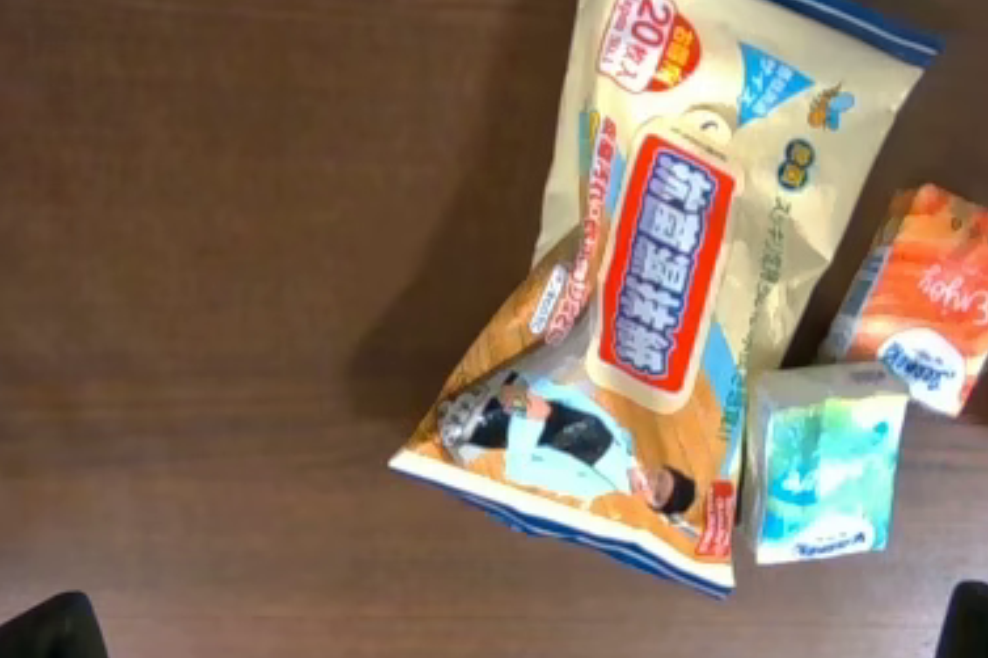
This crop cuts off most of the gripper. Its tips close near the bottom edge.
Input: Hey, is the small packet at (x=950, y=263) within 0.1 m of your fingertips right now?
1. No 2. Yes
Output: 1
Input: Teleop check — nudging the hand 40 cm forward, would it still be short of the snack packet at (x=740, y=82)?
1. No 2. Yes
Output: 1
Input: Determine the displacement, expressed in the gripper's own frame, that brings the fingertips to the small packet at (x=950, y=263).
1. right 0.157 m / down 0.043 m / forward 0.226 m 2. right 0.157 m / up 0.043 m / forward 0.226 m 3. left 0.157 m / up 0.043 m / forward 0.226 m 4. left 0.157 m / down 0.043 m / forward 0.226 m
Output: 1
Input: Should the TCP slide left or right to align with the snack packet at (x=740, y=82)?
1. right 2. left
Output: 1
